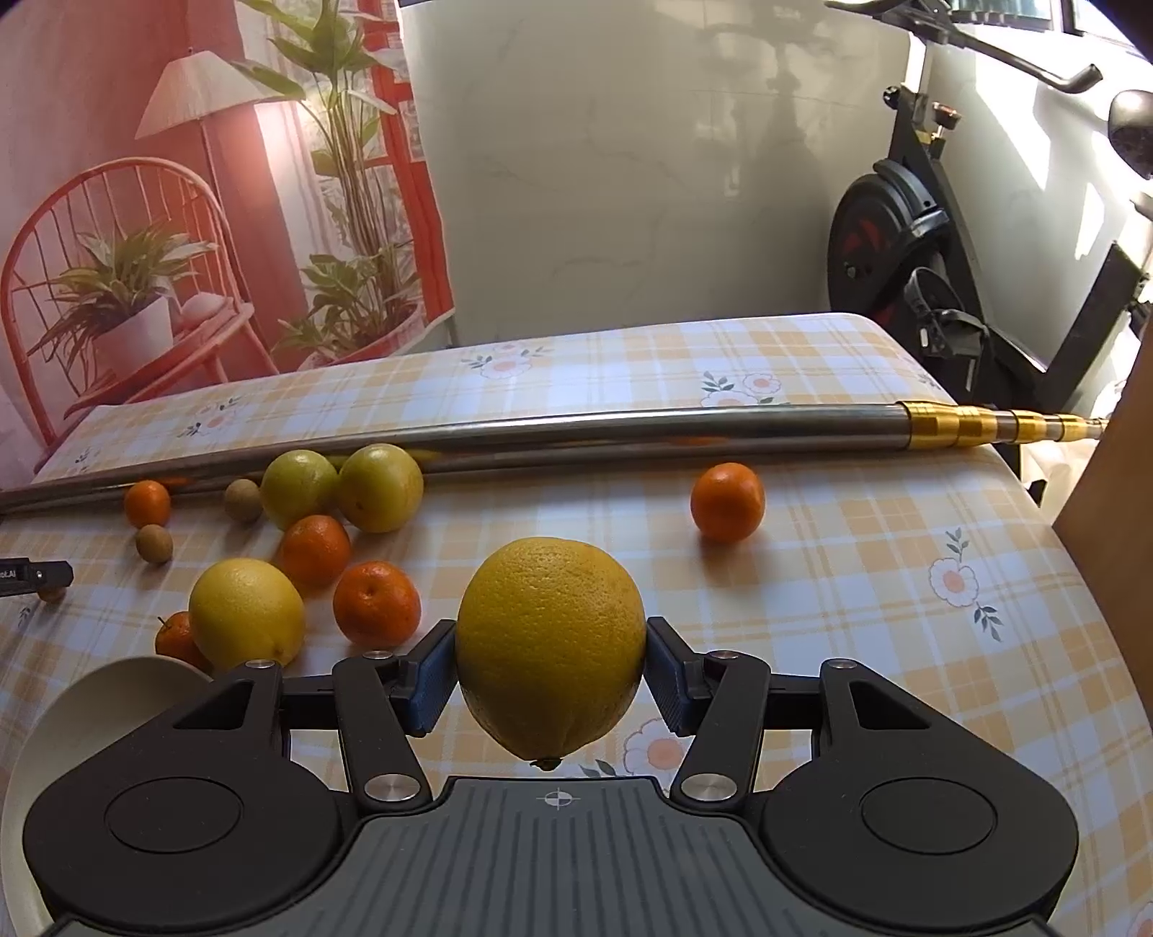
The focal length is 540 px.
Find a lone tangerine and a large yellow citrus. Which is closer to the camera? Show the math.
Lone tangerine: at (726, 501), depth ≈ 23.5 cm
Large yellow citrus: at (550, 649), depth ≈ 10.9 cm
Depths: 10.9 < 23.5
Answer: large yellow citrus
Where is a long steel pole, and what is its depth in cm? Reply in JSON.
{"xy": [648, 425], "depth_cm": 28.2}
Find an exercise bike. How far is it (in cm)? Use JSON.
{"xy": [901, 237], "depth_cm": 74.2}
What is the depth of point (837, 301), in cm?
108.6
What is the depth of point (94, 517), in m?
0.334
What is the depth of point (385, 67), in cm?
77.6
